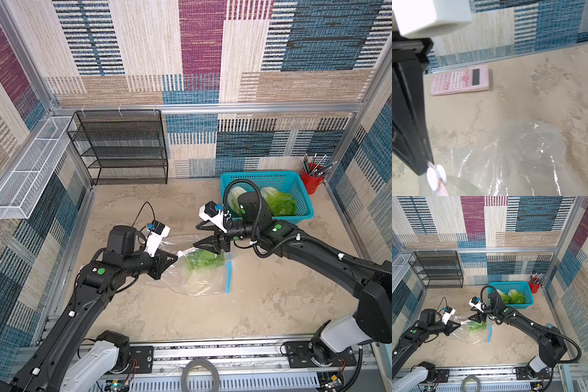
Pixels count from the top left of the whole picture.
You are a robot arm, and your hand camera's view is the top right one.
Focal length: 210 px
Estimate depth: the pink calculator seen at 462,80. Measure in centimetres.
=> 53.5 cm
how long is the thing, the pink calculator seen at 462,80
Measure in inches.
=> 6.2 in
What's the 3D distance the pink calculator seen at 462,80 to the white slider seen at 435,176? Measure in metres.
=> 0.403 m
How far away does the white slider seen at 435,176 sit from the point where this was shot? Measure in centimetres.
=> 15.3 cm
